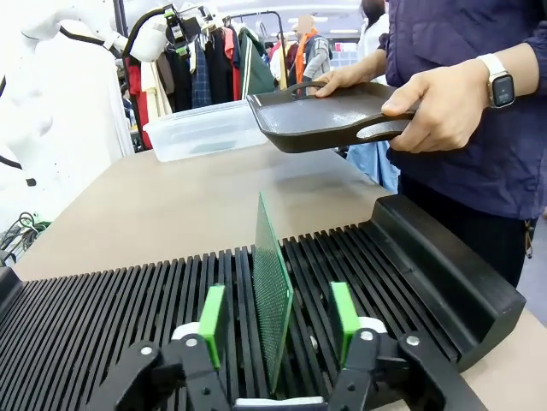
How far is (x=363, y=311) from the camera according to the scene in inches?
7.86

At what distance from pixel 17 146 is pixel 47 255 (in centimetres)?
55.9

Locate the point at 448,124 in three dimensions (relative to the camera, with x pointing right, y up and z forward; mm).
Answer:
(178, 90, 271)

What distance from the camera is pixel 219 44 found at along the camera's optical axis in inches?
67.18

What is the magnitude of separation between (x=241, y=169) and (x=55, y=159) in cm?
68.0

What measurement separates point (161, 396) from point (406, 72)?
0.53 m

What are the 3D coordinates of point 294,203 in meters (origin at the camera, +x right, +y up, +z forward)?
(0.028, 0.013, 0.422)

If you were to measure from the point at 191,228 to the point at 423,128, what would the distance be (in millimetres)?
303

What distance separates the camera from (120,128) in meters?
1.99

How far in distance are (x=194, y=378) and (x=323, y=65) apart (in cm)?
335.2

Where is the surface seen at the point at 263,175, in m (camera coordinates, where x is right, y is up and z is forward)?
(-0.018, 0.067, 0.545)

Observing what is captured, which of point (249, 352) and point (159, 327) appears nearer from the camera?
point (249, 352)

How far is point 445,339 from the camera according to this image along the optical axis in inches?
6.39

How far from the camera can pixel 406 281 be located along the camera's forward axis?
21.7 cm

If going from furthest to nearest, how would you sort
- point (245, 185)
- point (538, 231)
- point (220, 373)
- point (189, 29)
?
point (538, 231) > point (189, 29) > point (245, 185) > point (220, 373)

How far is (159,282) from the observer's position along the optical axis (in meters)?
0.26

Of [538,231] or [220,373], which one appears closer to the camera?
[220,373]

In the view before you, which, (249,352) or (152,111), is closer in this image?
(249,352)

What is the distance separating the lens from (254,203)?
441 mm

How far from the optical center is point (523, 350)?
5.83 inches

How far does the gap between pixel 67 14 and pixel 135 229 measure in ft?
2.46

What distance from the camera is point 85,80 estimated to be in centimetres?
153.3

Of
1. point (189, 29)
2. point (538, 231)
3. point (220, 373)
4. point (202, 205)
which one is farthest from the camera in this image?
point (538, 231)
